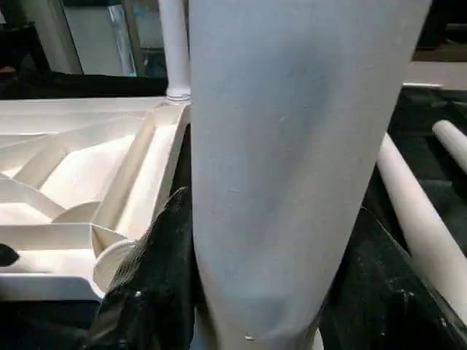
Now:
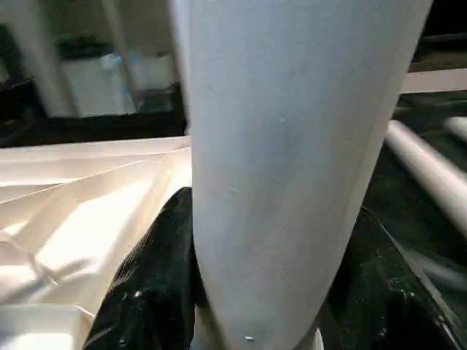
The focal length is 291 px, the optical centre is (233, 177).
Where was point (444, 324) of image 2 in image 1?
on the gripper
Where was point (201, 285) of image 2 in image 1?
on the gripper
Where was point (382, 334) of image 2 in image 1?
on the gripper
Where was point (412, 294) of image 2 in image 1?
on the gripper
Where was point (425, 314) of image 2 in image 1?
on the gripper
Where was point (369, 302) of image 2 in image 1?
on the gripper
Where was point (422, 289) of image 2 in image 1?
on the gripper
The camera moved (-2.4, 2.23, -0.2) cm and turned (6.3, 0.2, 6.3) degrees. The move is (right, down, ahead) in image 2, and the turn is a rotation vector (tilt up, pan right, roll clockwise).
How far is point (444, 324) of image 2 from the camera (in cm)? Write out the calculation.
Match in image 1: it moves with the camera, so can't triangulate
Depth by eye ≈ 5.0 cm
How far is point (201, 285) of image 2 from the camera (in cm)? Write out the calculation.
Match in image 1: it moves with the camera, so can't triangulate
Depth by eye ≈ 7.3 cm
